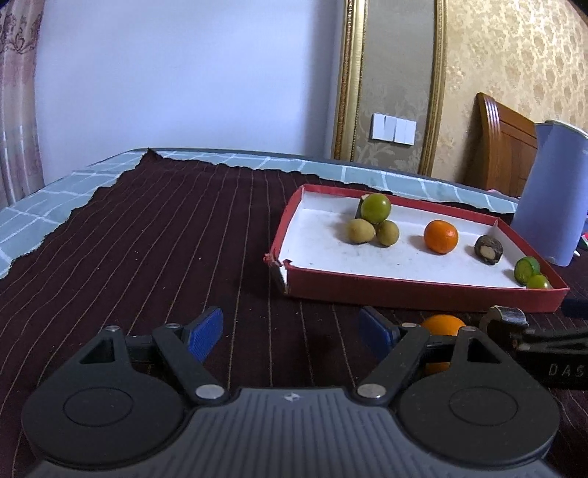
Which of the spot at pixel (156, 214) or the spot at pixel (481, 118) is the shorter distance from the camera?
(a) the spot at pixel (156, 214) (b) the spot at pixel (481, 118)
(a)
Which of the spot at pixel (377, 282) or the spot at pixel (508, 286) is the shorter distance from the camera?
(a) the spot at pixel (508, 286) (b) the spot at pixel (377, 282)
(b)
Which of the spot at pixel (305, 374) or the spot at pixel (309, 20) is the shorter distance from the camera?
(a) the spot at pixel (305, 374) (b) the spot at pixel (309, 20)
(a)
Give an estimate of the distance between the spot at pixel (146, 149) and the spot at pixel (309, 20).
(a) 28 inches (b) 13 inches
(a)
